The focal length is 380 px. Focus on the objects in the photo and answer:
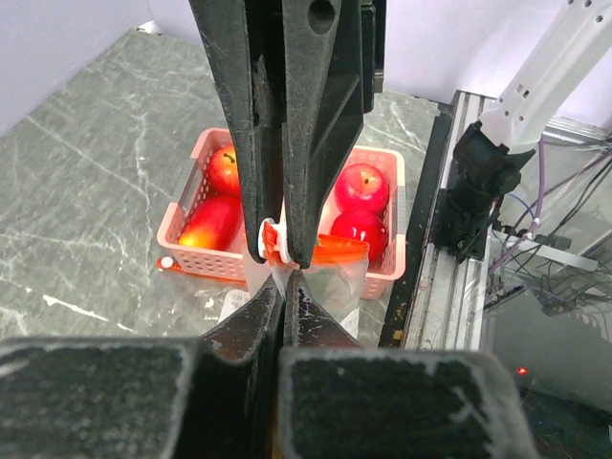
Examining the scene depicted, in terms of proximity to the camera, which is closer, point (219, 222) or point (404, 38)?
point (219, 222)

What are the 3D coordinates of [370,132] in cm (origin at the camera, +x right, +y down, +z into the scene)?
(12.0, -18.2, 68.4)

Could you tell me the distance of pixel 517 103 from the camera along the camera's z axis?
0.418 m

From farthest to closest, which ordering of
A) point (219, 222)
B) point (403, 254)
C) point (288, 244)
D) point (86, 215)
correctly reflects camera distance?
point (86, 215)
point (219, 222)
point (403, 254)
point (288, 244)

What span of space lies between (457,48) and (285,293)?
74.0cm

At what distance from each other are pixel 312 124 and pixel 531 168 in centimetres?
78.6

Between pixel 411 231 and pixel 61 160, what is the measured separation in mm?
584

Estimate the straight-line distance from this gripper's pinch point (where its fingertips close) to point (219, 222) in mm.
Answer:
354

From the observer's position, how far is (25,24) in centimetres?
62.5

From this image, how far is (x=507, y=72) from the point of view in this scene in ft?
2.289

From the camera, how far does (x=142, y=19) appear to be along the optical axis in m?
0.867

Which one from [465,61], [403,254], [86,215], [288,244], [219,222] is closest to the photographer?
[288,244]

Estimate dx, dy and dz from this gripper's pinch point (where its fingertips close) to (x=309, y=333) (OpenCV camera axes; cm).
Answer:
(0.0, 0.4, -6.5)

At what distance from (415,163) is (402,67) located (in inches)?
9.52

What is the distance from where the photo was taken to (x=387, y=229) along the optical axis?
1.665 ft

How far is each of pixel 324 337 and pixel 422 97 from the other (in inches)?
32.10

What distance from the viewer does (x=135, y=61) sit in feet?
2.554

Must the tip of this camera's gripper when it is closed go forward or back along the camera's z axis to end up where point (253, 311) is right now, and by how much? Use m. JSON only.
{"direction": "back", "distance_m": 0.051}

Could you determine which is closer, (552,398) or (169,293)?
(169,293)

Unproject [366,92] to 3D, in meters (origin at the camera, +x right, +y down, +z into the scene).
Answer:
(0.026, -0.060, 0.160)

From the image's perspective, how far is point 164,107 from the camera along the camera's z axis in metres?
0.699

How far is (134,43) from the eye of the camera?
81.4 centimetres

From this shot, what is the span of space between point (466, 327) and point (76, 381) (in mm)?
517

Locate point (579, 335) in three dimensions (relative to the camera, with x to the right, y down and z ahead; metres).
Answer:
(0.649, 0.243, 0.874)

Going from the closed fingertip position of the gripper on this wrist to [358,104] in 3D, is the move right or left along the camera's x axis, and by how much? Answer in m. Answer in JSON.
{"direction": "right", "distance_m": 0.021}

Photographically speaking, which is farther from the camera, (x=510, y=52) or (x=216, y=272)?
(x=510, y=52)

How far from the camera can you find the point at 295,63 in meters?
0.114
